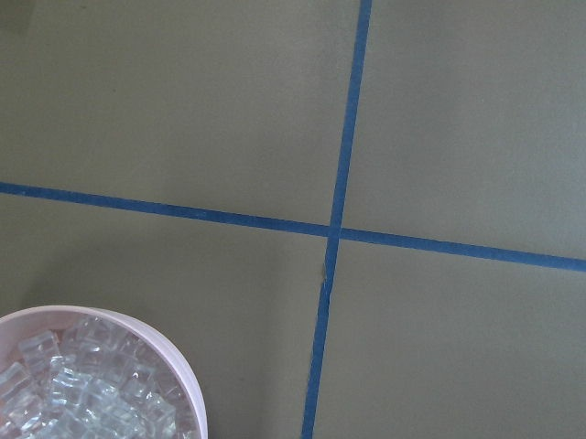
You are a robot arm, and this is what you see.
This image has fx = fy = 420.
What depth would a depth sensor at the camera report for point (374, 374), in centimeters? Roughly 36.7 centimeters
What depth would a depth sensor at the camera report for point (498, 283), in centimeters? Roughly 36.5 centimeters
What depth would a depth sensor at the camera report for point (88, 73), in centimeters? Roughly 39.5 centimeters
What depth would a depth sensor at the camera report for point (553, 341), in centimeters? Roughly 36.0 centimeters
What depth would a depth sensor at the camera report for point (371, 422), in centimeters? Roughly 36.5 centimeters
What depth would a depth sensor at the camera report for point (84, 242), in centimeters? Roughly 38.7 centimeters
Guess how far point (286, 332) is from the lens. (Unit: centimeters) Roughly 37.2 centimeters
